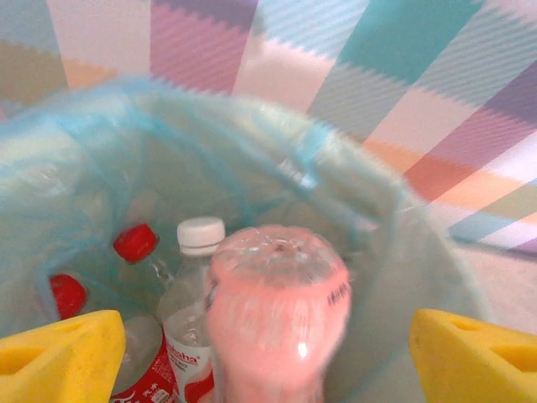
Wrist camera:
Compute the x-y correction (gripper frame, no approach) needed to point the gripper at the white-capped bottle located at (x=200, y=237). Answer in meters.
Left: 0.042 meters and down: 0.042 meters
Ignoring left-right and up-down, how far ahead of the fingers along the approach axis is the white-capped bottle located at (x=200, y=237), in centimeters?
11.5 centimeters
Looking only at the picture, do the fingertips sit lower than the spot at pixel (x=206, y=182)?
Yes
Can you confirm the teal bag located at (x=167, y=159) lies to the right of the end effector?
No
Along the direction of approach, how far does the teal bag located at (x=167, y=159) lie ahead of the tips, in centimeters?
13.1 centimeters
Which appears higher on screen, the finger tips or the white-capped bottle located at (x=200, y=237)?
The white-capped bottle located at (x=200, y=237)
